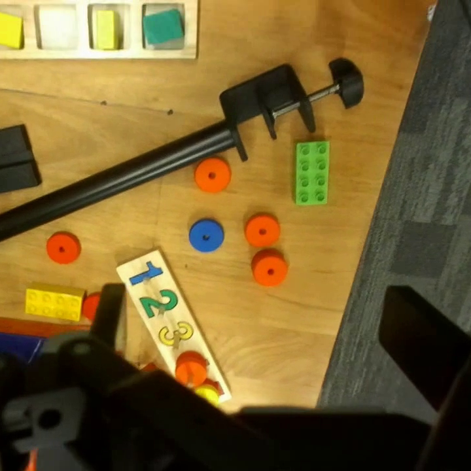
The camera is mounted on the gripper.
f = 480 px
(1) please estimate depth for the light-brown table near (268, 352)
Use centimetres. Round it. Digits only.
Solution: 58
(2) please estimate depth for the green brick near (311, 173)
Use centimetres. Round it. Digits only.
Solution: 48
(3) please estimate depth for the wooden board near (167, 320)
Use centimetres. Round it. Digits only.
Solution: 56
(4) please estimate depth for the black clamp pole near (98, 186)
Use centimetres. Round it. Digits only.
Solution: 48
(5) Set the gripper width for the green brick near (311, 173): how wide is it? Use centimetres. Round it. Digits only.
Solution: 3
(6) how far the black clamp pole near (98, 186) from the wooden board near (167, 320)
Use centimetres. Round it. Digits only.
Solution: 18
